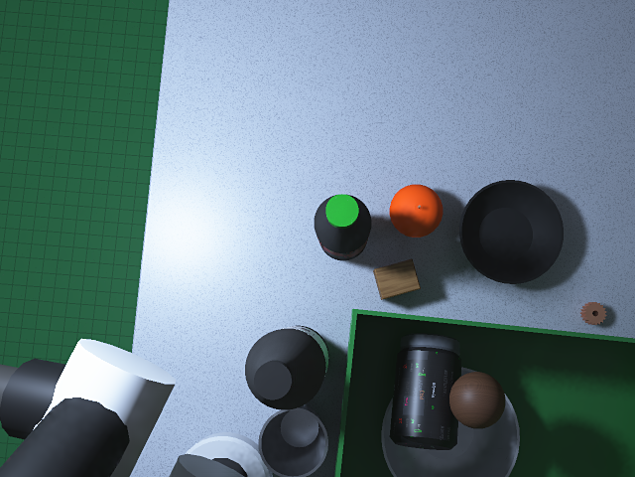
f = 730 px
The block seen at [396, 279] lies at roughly 84.2 cm from the camera.
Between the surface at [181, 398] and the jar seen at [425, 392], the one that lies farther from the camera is the surface at [181, 398].
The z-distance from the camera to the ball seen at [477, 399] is 71.3 cm.
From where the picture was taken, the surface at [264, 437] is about 78.5 cm away.
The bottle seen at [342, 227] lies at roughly 66.8 cm from the camera.
